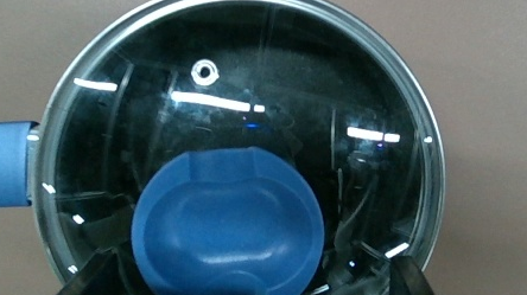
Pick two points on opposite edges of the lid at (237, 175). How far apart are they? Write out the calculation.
Physical size: about 15.4 cm
Edges: (31, 173), (443, 177)
Size in pixels = sqrt((443 - 31)^2 + (177 - 173)^2) = 412 px
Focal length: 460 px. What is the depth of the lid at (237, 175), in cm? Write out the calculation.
Distance = focal length * physical size / size in pixels = 460 * 15.4 / 412 = 17.2 cm
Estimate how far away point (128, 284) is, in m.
0.17
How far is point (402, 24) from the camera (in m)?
0.28
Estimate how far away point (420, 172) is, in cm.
17.3
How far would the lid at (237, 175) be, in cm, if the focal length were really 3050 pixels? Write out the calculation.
Distance = focal length * physical size / size in pixels = 3050 * 15.4 / 412 = 114.0 cm
